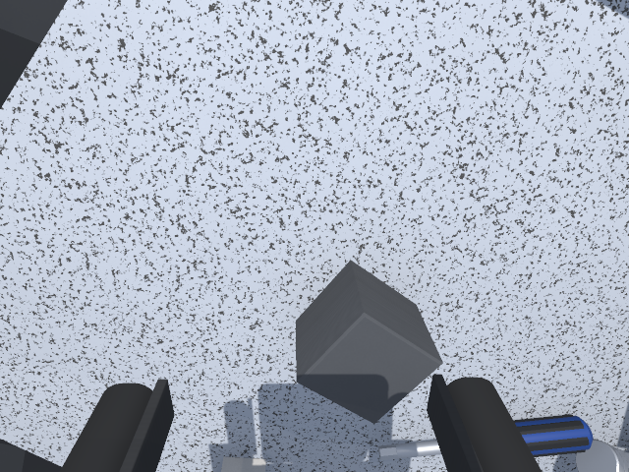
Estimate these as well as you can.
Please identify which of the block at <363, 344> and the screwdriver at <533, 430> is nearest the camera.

The block sits closer.

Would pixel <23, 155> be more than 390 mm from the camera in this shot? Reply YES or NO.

NO.

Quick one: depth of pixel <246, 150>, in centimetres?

Depth: 17 cm.

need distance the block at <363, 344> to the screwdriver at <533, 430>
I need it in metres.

0.15 m or so.

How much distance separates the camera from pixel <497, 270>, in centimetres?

The depth is 20 cm.

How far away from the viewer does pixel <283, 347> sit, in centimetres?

Estimated at 22 cm.

